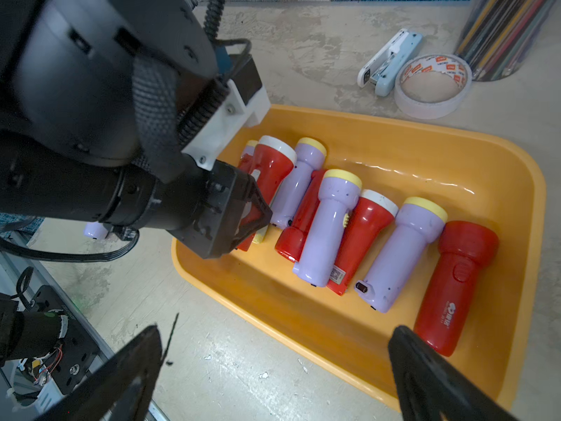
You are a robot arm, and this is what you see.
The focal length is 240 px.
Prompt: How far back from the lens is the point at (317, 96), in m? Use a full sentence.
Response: From where the picture was taken, the point at (317, 96) is about 0.412 m away.

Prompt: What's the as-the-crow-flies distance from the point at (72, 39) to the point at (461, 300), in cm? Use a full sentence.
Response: The point at (461, 300) lies at a distance from the point at (72, 39) of about 30.9 cm.

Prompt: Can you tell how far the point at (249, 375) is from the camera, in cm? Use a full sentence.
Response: The point at (249, 375) appears at a camera distance of 29.4 cm.

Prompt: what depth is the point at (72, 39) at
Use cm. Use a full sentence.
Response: The z-distance from the camera to the point at (72, 39) is 7.3 cm.

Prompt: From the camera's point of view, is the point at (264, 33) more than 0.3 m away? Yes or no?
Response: yes

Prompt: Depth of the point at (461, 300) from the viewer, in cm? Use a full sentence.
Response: The estimated depth of the point at (461, 300) from the camera is 22.5 cm.

